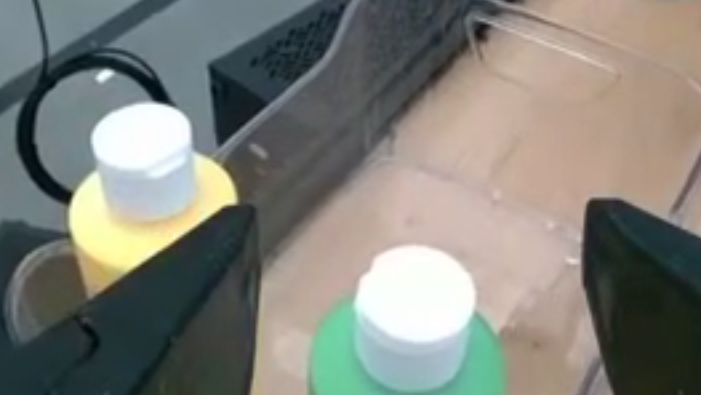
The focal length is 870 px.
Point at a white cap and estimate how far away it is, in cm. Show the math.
Position in the image: (414, 305)
Edge pixels: (415, 246), (415, 390)
Span in pixels = 390 - 246 = 144 px
True span ≈ 3.2 cm
Distance from the camera = focal length · true span / span in pixels = 870 · 3.2 / 144 = 19.3 cm
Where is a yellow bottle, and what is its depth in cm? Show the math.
Position in the image: (158, 188)
Edge pixels: (69, 226), (192, 145)
Span in pixels = √((192 - 69)² + (226 - 145)²) = 147 px
True span ≈ 4.3 cm
Distance from the camera = focal length · true span / span in pixels = 870 · 4.3 / 147 = 25.4 cm
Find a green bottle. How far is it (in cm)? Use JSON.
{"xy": [409, 361], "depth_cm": 19.3}
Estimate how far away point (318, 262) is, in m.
0.414
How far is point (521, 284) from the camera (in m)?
0.406
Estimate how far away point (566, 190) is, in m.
0.454
